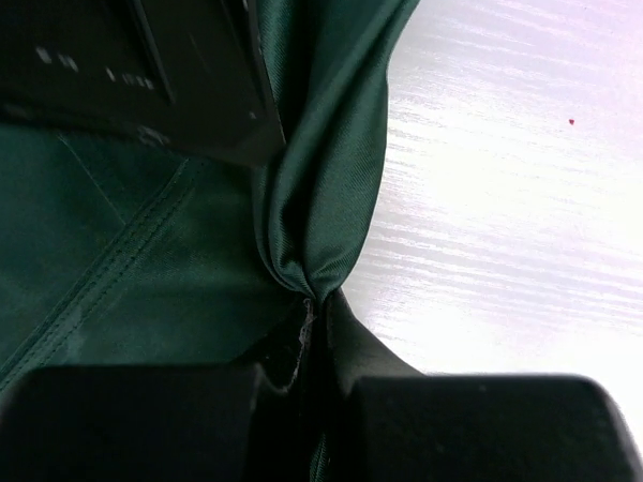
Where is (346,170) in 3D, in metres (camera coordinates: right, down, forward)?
(0.008, -0.022, 0.134)

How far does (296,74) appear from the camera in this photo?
140 mm

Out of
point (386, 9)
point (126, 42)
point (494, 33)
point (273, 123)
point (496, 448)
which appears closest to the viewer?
point (496, 448)

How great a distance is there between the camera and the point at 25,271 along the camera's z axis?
15.0 centimetres

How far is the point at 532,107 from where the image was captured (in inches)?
6.05

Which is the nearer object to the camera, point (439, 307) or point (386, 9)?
point (386, 9)

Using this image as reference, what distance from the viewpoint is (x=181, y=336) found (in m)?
0.150

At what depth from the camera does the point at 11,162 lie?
5.75 inches

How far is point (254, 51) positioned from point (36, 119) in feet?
0.154

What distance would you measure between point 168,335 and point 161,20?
108 mm

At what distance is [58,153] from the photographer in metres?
0.147

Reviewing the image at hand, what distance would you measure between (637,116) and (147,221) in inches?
7.26

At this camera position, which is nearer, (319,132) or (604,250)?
(319,132)

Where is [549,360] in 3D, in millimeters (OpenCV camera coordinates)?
(89, 47, 162)

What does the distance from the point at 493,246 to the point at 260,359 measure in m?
0.108

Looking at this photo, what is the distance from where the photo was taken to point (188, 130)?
8.8 centimetres

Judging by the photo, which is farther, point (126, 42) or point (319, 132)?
point (319, 132)

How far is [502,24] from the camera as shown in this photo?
0.494 ft

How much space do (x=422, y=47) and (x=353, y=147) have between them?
5.1 centimetres

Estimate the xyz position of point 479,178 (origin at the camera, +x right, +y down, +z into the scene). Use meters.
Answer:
(0.059, -0.023, 0.155)

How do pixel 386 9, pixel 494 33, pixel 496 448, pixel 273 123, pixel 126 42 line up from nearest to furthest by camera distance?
pixel 496 448
pixel 126 42
pixel 273 123
pixel 386 9
pixel 494 33

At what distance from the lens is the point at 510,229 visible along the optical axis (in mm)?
157

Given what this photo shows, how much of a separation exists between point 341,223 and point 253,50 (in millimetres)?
60
